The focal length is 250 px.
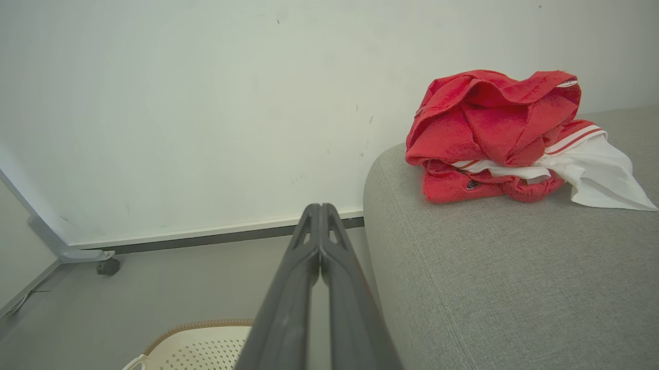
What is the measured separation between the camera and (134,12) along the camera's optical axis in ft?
1.67

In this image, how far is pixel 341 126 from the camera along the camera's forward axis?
2.109ft

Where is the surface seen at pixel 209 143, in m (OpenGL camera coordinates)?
(-0.326, 0.168, -0.671)

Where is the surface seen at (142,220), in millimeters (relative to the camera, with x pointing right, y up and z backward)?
(-620, -49, -813)

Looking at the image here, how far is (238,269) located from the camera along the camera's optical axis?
758 millimetres

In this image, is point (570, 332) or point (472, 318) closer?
point (570, 332)

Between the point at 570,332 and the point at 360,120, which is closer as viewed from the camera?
the point at 570,332

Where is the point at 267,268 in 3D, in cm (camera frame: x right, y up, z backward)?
(-18.4, -18.7, -74.1)

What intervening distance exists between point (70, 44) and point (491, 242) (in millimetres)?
921

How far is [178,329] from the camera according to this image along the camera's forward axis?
0.46 metres

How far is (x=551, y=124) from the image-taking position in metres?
0.23

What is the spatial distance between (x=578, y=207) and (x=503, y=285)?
134 millimetres

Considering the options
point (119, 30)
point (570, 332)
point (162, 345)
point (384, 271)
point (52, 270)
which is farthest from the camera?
point (52, 270)

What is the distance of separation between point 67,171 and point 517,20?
4.086 feet

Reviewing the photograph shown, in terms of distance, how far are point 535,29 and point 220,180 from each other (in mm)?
854

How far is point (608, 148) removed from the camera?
10.86 inches

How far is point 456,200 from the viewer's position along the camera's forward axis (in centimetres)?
31.0

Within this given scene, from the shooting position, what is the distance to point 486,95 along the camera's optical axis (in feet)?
0.86

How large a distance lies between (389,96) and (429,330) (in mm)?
529

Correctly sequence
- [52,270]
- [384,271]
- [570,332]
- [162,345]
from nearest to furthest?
[570,332] → [384,271] → [162,345] → [52,270]

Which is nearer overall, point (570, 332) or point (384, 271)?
point (570, 332)

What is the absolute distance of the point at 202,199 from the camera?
0.77 m

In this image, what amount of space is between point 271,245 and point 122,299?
460mm
